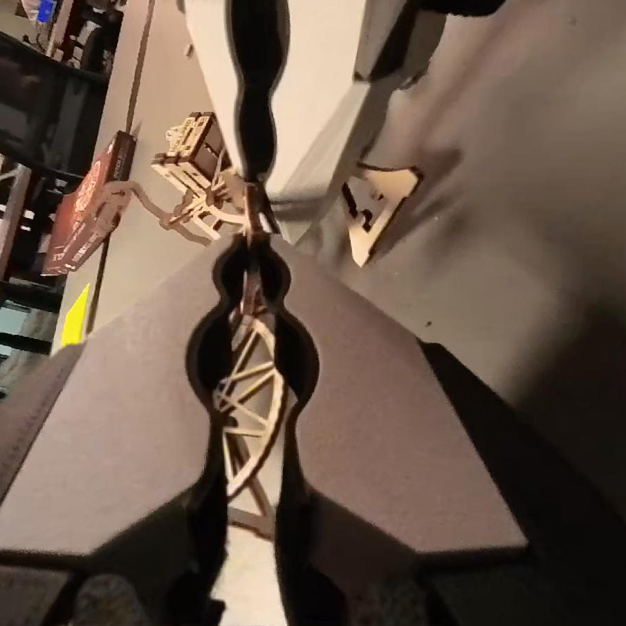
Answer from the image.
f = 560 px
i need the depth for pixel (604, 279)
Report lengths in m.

0.115

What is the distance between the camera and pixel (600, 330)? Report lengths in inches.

4.5

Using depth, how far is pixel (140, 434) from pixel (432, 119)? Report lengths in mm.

132

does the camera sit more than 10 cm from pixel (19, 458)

no

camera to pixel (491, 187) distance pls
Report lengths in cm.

14.4

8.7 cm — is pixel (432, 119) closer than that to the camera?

no

